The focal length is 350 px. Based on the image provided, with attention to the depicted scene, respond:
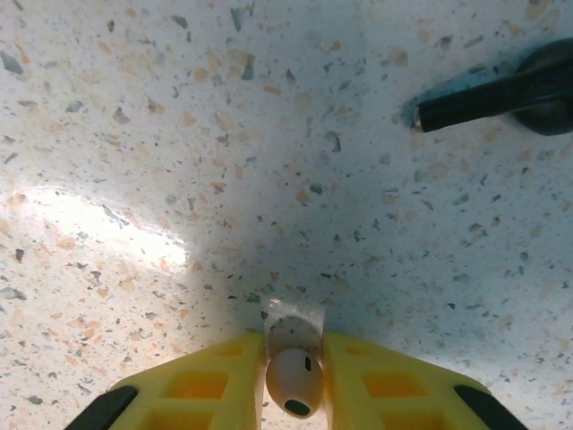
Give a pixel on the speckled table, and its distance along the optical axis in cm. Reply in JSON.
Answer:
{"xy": [134, 134], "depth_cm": 7.1}

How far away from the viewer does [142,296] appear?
0.086 m

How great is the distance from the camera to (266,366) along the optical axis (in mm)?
92

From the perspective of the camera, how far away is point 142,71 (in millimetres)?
66

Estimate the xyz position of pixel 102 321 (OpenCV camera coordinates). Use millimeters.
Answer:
(-47, 26, 89)

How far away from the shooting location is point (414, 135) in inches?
2.81

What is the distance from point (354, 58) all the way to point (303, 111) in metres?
0.013

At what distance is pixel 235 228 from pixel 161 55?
0.038m

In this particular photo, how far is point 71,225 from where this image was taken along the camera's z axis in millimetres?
79

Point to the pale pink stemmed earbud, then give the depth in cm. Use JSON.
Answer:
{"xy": [295, 381], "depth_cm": 8.3}

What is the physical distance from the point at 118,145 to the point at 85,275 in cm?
3.4

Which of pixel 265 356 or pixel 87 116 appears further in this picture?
pixel 265 356

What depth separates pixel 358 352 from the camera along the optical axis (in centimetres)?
7.8

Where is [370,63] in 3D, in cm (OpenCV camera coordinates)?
(1.6, -3.0, 6.6)

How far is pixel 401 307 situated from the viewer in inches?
3.46

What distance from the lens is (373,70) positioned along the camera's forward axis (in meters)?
0.067

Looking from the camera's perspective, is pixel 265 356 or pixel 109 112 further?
pixel 265 356
